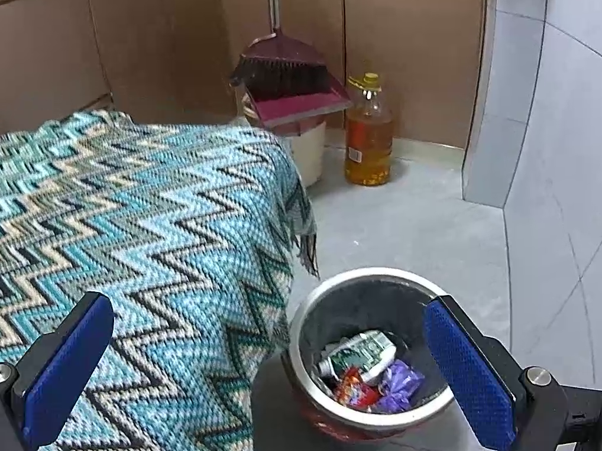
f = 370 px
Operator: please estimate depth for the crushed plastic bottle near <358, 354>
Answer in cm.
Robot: 53.7 cm
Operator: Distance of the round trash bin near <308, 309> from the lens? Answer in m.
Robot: 0.479 m
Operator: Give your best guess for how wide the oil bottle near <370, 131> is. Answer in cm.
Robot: 15.7 cm
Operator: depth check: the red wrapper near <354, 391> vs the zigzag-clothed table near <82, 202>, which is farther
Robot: The red wrapper
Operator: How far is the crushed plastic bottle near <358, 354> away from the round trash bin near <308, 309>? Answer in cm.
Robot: 14.8 cm
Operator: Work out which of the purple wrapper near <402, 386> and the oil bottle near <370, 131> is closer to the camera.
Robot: The purple wrapper
